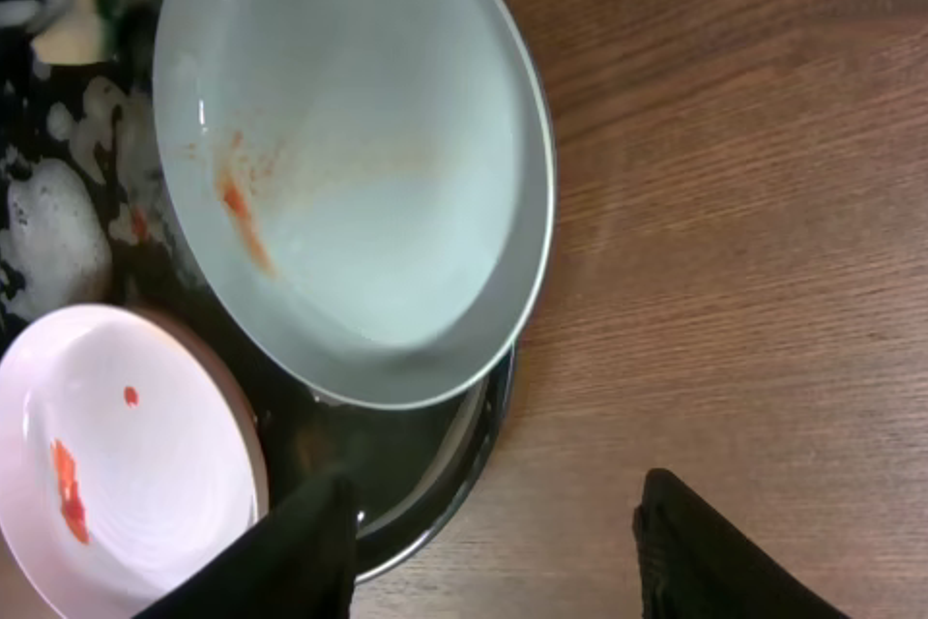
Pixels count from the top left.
<question>Compared with the jaws, is the white plate at [354, 124] on the left or the right? Answer in JSON.</question>
<answer>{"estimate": "left"}</answer>
<question>Tool frame: the white plate at [354, 124]'s up/down offset from the tool axis? (in meters) Answer in JSON. Use signs: + is up.</question>
<answer>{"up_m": 0.020}</answer>
<question>Where along the depth axis is the white plate at [354, 124], counting from the camera? (in meters) Answer in JSON.</question>
<answer>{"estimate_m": 0.251}</answer>
